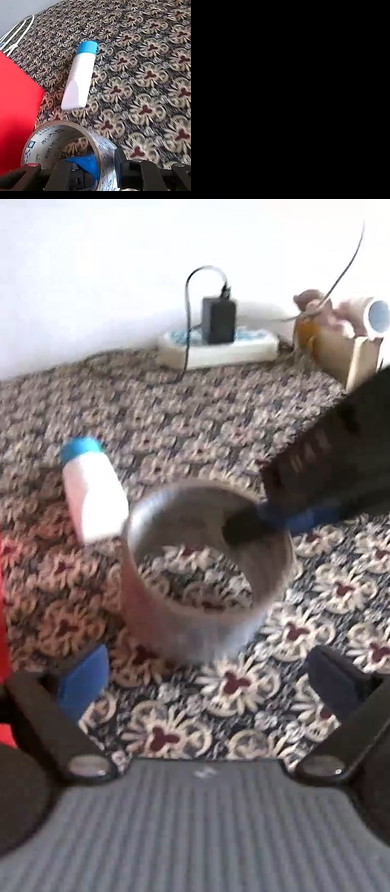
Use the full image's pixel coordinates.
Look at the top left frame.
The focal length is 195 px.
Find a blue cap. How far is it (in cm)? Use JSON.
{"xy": [87, 47], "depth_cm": 29.7}
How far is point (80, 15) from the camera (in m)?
0.422
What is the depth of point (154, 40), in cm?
26.8
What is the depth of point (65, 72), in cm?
32.6
